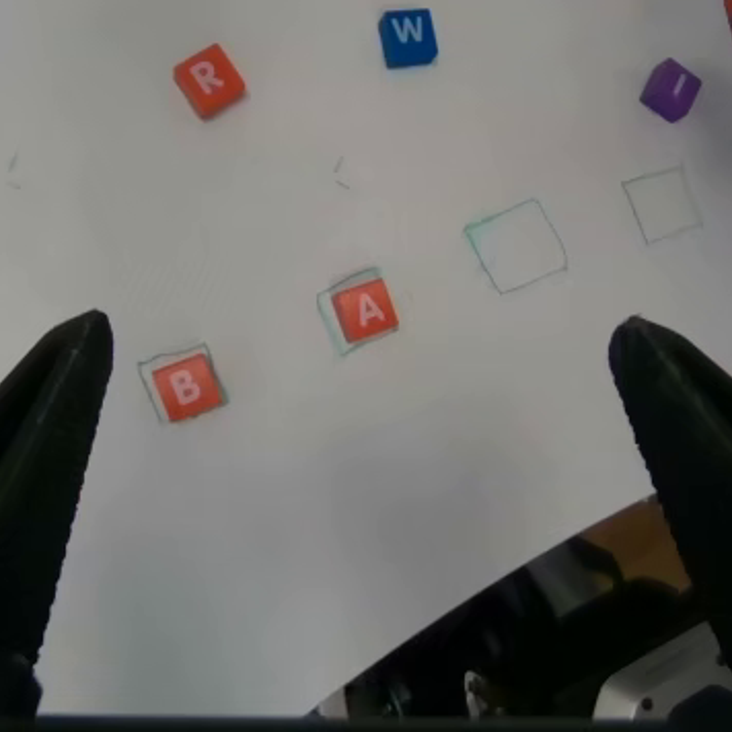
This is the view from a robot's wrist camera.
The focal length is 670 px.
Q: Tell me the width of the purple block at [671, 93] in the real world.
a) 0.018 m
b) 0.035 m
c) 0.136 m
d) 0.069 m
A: b
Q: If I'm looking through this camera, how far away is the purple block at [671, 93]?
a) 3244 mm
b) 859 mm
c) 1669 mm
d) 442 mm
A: d
